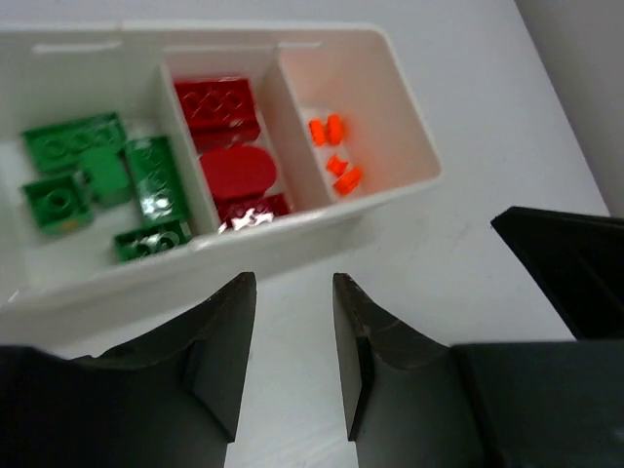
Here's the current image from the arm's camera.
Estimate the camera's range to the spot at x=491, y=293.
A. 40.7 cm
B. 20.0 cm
A
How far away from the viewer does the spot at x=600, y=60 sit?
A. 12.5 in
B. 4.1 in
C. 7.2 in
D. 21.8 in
D
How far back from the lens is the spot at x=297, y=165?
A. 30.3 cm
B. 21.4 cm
A
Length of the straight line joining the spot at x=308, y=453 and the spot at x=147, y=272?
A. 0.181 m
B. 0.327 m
A
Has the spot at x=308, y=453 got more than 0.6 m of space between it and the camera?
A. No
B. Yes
A
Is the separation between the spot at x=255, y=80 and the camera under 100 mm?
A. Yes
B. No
B
